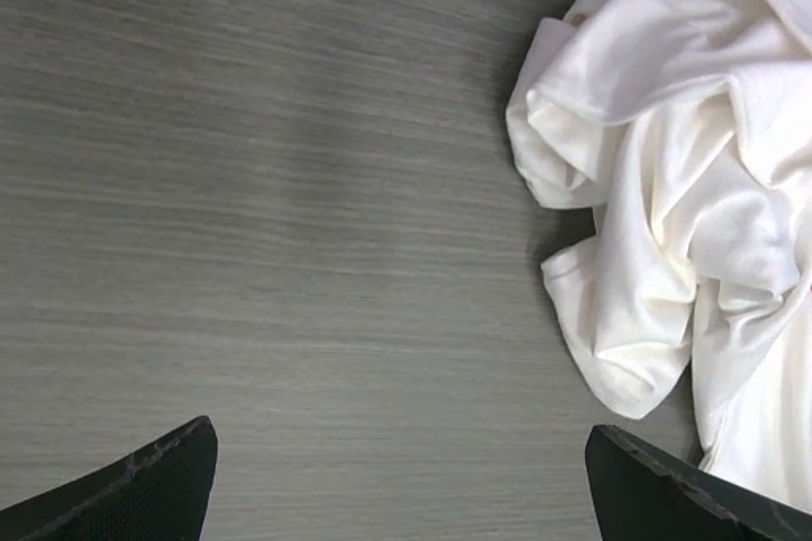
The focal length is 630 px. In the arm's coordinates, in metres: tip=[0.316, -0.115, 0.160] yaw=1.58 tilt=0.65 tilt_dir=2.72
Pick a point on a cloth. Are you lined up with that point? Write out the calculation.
Cloth: pixel (733, 116)
Going straight down, the gripper lands at: (309, 308)
Error right in the image ≈ 0.157 m
Error up in the image ≈ 0.083 m
Image right, in the arm's axes = (cos(yaw), sin(yaw)) = (cos(1.58), sin(1.58)) = (-0.009, 1.000)
Image up, in the arm's axes = (-sin(yaw), cos(yaw)) = (-1.000, -0.009)
Move = error right × image right + error up × image up = 0.157 × (-0.009, 1.000) + 0.083 × (-1.000, -0.009) = (-0.084, 0.156) m
Target = tip + move = (0.316, -0.115) + (-0.084, 0.156) = (0.232, 0.041) m
Distance to move = √((-0.084)² + 0.156²) = 0.177 m
Lined up (within 0.02 m)? 0.177 ≥ 0.02, so no
